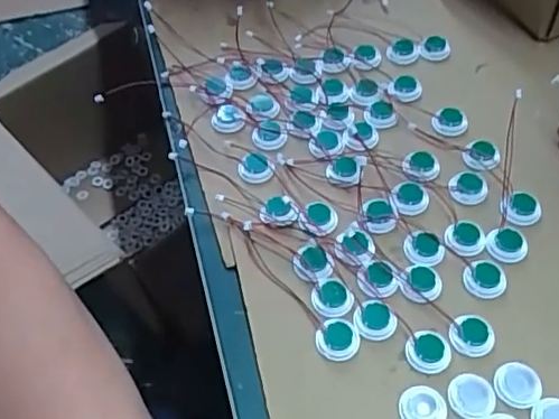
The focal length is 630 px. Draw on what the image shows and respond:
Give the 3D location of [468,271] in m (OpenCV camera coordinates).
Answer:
(0.106, 0.035, 0.356)

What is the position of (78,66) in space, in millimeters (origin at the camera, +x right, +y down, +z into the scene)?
(-391, -279, 1236)

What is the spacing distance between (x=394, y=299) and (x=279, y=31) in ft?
0.716

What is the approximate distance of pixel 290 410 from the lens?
0.319 m

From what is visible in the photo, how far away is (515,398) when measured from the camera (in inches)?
12.43

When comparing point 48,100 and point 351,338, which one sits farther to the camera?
point 48,100

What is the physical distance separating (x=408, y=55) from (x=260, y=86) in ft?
0.368

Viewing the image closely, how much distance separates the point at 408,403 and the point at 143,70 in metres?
1.010

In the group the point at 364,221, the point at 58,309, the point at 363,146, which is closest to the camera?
the point at 58,309

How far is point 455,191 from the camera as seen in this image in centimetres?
38.6

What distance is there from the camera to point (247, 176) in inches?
15.86

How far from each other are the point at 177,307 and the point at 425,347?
2.175 ft

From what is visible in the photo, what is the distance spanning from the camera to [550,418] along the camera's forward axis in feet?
1.011

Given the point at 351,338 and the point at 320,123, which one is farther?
the point at 320,123

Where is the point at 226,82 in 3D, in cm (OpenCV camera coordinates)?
(-3.7, -9.0, 45.0)

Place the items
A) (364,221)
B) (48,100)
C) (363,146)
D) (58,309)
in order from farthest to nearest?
1. (48,100)
2. (363,146)
3. (364,221)
4. (58,309)

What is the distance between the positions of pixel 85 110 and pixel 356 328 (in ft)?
3.503

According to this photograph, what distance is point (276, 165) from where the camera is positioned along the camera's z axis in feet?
1.329

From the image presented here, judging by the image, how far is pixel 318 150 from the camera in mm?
410

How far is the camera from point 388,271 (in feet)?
1.161

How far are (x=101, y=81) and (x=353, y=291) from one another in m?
1.009

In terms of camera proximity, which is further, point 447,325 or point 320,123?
point 320,123

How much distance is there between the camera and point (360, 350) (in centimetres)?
33.3
